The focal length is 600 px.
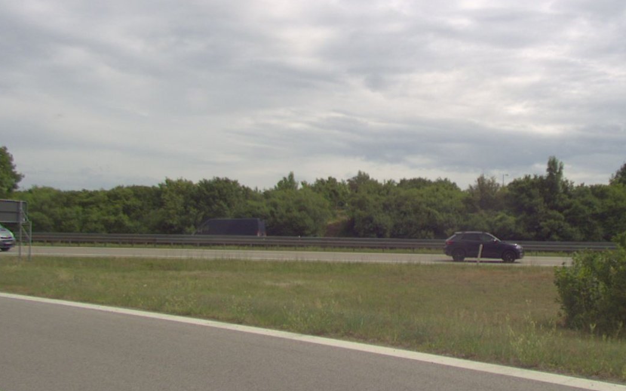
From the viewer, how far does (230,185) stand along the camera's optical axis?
68092 mm

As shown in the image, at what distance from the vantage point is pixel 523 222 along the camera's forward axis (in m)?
55.7

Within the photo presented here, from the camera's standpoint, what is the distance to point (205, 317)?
33.6ft

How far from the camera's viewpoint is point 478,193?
5890cm

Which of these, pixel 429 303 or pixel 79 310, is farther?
pixel 429 303

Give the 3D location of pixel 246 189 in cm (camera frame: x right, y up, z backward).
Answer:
(-726, 57, -6893)

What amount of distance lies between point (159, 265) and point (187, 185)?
41538 millimetres

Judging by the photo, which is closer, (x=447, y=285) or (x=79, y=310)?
(x=79, y=310)

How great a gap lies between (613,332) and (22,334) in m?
11.2

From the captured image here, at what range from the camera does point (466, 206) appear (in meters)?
59.5

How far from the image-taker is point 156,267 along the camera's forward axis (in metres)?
28.4

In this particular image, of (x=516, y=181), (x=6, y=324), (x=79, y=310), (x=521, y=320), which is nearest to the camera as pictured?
(x=6, y=324)

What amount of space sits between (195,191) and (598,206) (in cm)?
4209

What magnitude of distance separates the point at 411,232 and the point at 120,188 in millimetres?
34443

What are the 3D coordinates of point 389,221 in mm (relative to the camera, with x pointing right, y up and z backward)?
(7728, -2518, -58913)

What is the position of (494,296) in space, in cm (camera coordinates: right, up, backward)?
(627, -339, -1984)

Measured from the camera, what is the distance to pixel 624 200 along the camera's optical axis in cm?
5516

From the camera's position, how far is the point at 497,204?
200 ft

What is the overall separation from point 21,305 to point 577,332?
38.7ft

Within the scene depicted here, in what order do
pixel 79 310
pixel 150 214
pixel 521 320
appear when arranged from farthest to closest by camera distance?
pixel 150 214 > pixel 521 320 > pixel 79 310

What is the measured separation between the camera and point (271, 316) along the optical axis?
10304 mm

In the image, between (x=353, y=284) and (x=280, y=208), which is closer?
(x=353, y=284)

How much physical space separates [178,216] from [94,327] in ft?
181
